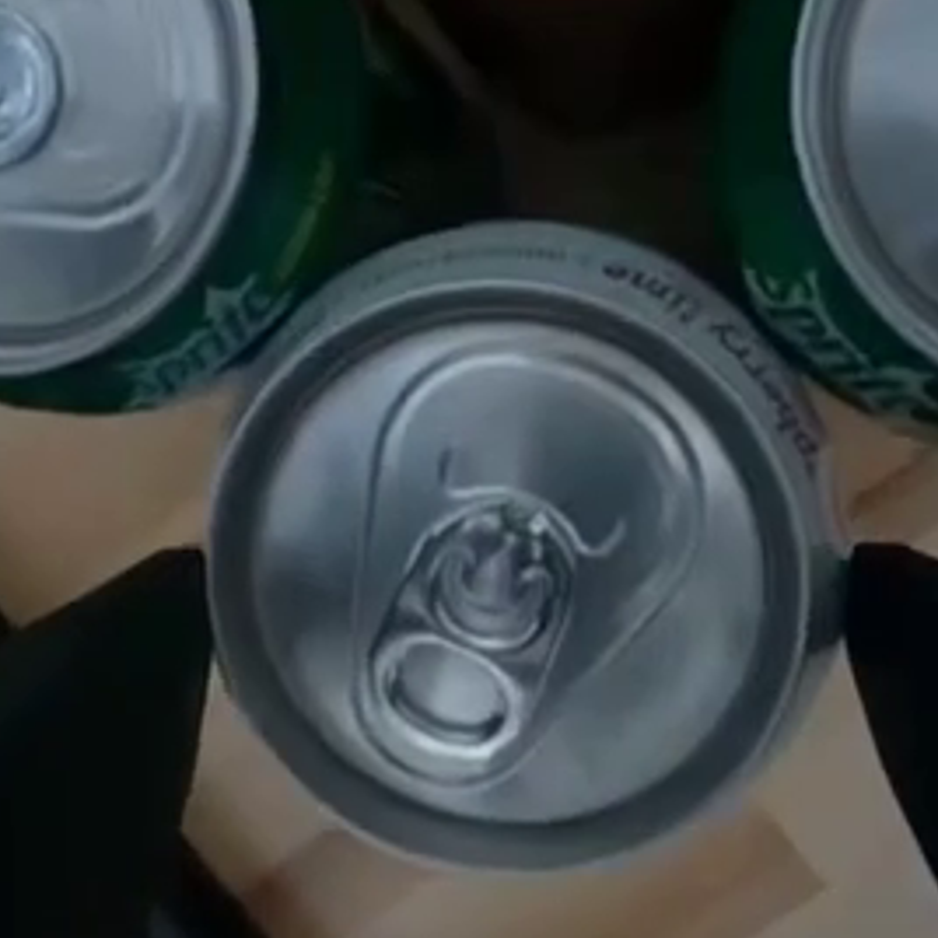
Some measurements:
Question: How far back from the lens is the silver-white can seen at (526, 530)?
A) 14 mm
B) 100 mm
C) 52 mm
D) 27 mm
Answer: B) 100 mm

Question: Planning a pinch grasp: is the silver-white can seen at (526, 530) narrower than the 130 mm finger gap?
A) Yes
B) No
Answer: A) Yes

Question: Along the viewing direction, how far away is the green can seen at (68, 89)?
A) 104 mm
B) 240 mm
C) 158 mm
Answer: A) 104 mm

